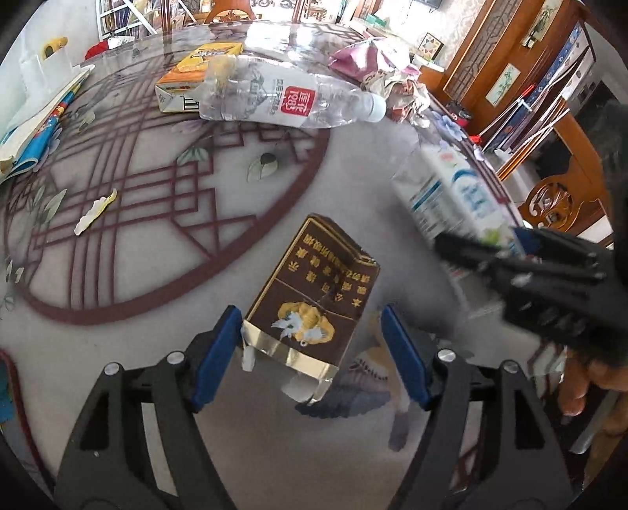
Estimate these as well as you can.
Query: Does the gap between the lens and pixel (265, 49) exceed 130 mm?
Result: yes
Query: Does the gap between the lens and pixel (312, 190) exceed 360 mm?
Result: no
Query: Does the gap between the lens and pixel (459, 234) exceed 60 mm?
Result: yes
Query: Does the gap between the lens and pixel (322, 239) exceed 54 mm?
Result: yes
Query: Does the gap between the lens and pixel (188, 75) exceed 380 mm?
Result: no
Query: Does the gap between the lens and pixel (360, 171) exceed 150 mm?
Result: yes
